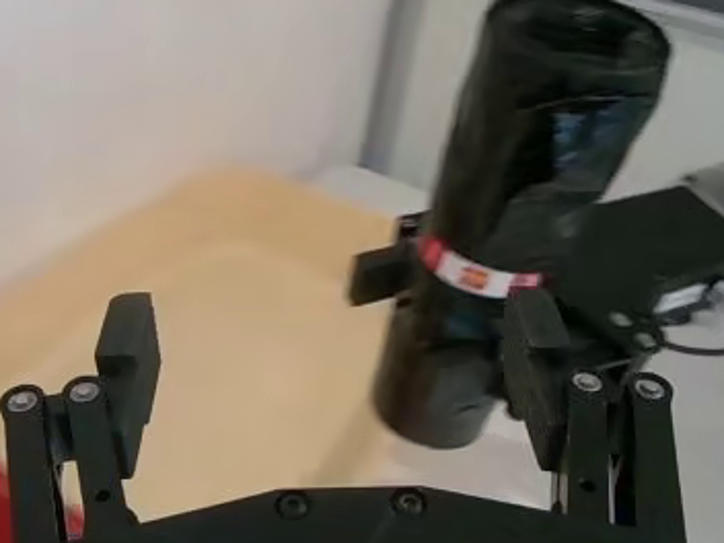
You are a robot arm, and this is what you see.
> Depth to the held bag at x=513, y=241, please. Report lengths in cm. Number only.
23.1
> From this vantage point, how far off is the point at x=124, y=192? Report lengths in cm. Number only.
60.2
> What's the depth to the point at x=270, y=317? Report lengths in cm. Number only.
69.7
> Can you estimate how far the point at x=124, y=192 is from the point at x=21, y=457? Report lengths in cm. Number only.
48.6
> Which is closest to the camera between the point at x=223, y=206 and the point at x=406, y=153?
point at x=223, y=206
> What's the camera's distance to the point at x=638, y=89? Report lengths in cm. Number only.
19.6
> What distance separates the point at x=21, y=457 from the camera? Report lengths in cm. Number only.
14.1
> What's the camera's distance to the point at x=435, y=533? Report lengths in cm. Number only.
12.5
